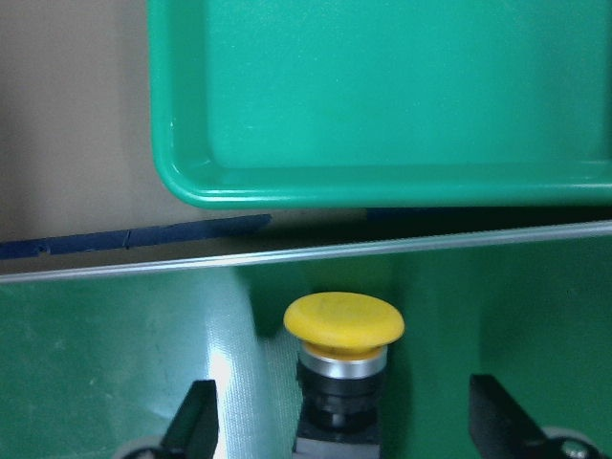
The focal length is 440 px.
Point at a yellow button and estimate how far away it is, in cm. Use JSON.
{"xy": [340, 322], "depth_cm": 15.3}
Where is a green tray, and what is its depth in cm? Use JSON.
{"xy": [335, 102], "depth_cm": 22.7}
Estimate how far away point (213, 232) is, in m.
0.24
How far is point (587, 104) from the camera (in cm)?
21.3
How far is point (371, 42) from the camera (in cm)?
22.2
